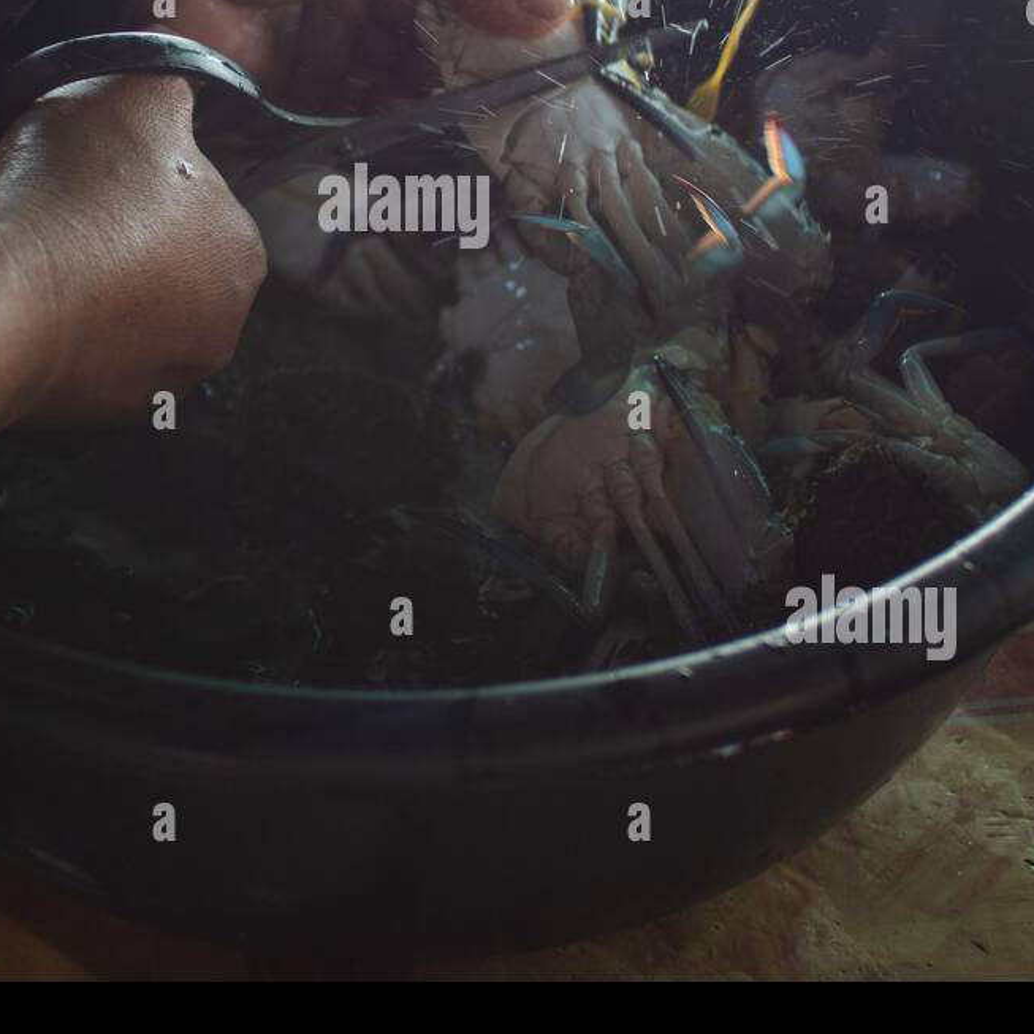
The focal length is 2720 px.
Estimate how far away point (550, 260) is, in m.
0.817
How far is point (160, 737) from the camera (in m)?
0.598
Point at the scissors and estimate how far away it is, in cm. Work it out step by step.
Pixel: (300, 130)
Opposite edges: (3, 100), (694, 38)
Span in the image = sqrt((694 - 3)^2 + (100 - 38)^2) = 694 px
Physical span: about 20.4 cm
Depth = focal length * physical span / span in the image = 2720 * 20.4 / 694 = 80.0 cm
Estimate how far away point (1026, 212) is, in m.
0.801
